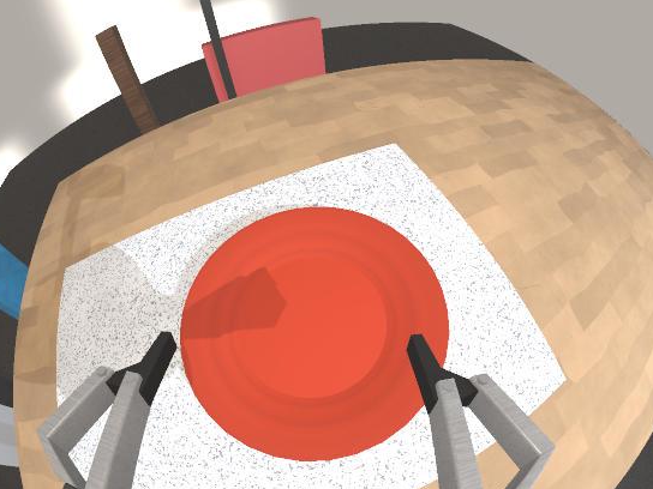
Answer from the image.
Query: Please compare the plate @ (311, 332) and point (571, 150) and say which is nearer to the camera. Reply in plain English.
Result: Comparing the plate @ (311, 332) and point (571, 150), the smaller distance from the camera belongs to the plate @ (311, 332).
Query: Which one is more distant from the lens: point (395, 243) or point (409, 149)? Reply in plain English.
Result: Comparing point (409, 149) and point (395, 243), the more distant object is point (409, 149).
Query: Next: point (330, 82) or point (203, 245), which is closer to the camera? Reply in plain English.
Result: Between point (203, 245) and point (330, 82), the nearer to the camera turns out to be point (203, 245).
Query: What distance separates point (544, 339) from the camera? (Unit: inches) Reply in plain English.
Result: From the viewpoint of this photo, point (544, 339) is 6.5 inches away.
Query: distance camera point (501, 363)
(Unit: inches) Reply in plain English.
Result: Point (501, 363) sits 6.4 inches from the camera.
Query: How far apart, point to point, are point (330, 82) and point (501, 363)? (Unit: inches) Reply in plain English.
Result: Measured in 3D, the distance from point (330, 82) to point (501, 363) is 17.7 inches.
